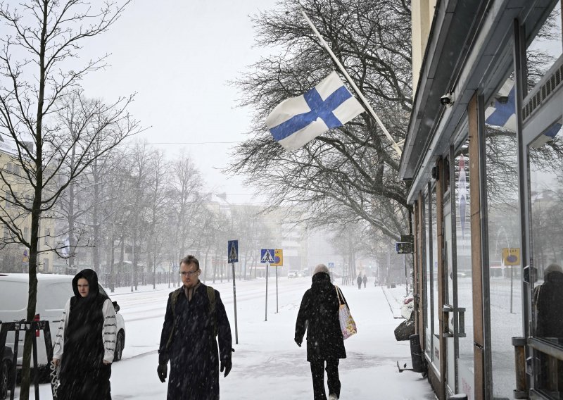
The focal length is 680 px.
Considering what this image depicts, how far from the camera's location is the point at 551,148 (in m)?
3.03

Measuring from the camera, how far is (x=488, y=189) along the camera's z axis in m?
4.80

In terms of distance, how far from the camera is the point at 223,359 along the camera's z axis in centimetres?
661

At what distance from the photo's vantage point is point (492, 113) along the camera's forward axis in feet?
15.1

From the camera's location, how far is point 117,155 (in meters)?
47.4

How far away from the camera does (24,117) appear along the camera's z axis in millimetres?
8039

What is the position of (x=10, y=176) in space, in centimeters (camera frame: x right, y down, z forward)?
(-1872, -163, 4691)

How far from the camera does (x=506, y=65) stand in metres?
4.19

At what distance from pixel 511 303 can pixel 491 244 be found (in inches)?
32.2

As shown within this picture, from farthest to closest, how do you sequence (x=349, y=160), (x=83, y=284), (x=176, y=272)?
1. (x=176, y=272)
2. (x=349, y=160)
3. (x=83, y=284)

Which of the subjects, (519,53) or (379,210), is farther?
(379,210)

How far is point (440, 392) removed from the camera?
26.9 ft

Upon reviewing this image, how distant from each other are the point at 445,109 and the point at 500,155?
95.8 inches

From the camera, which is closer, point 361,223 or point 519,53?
point 519,53

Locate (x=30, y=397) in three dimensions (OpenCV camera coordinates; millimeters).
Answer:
(-3612, 2842, 9789)

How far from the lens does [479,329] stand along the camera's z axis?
5.05 meters

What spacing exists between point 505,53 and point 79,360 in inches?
200

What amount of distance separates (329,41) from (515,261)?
16.0 meters

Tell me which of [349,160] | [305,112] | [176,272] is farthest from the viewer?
[176,272]

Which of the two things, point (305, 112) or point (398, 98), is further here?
point (398, 98)

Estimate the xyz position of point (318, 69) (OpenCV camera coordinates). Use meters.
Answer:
(1.04, -3.68, 19.17)

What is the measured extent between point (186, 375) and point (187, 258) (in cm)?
115

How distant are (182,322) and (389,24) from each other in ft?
47.9
